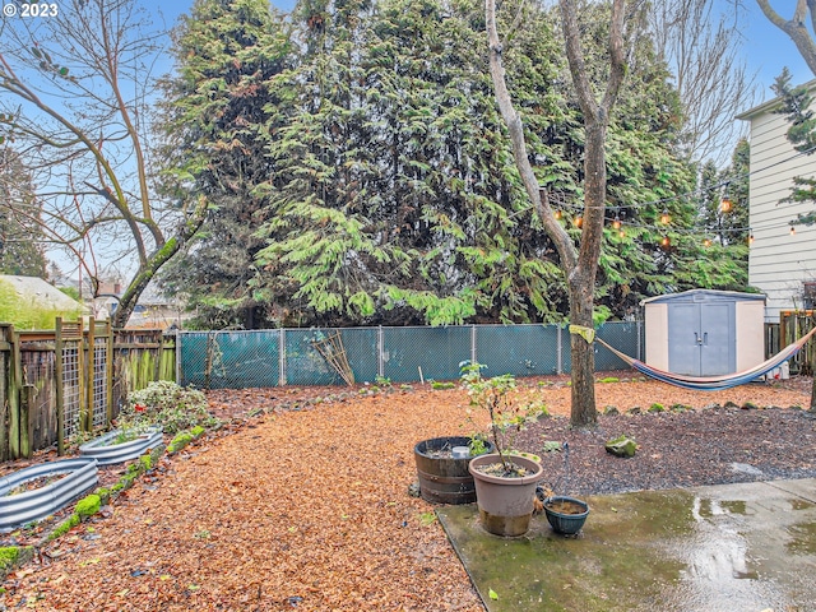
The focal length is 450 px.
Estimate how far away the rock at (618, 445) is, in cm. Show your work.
Endpoints: (604, 446), (637, 446)
Actual size ≈ 28.3 cm
Size in the image = 637 − 604 = 33 px
Depth = focal length × actual size / size in the image = 450 × 28.3 / 33 = 385.9 cm
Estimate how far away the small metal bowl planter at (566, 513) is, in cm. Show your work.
Endpoints: (543, 510), (589, 510)
Actual size ≈ 25.8 cm
Size in the image = 589 − 543 = 46 px
Depth = focal length × actual size / size in the image = 450 × 25.8 / 46 = 252.4 cm
